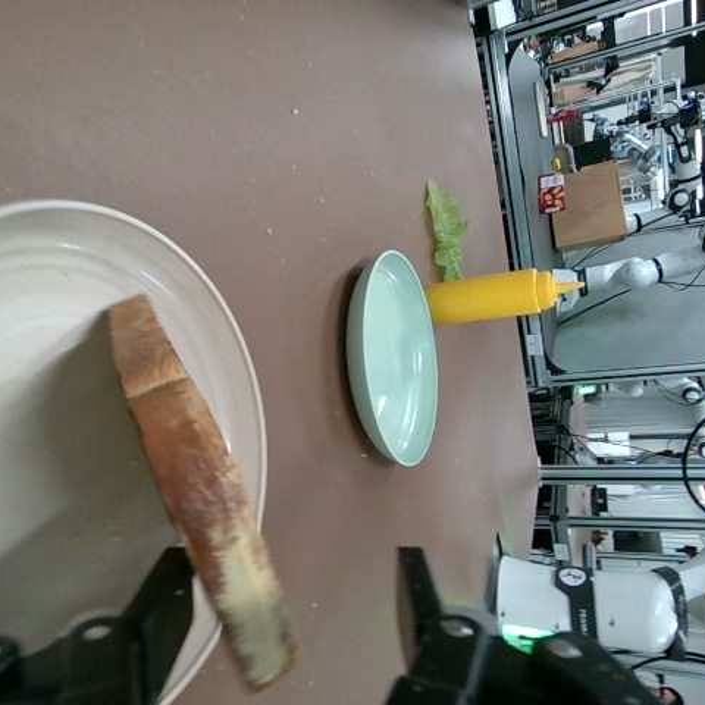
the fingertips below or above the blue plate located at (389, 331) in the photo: below
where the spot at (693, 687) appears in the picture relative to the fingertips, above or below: below
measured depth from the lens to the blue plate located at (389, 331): 0.570m
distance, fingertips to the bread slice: 0.048m
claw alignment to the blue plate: right: 0.068m; up: 0.054m
